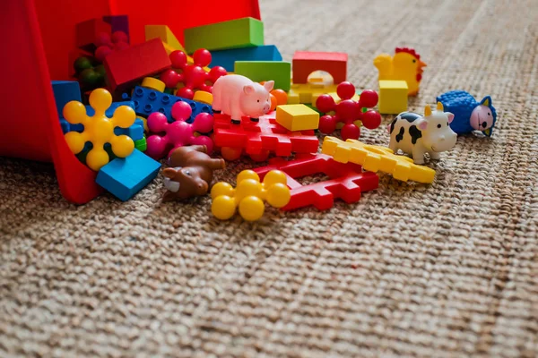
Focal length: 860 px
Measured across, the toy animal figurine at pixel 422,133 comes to 5.5 centimeters.
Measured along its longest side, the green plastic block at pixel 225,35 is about 8.4 centimeters.
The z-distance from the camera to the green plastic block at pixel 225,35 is 91.6 centimeters.
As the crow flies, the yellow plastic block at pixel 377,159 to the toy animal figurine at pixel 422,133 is 5.9 centimeters.
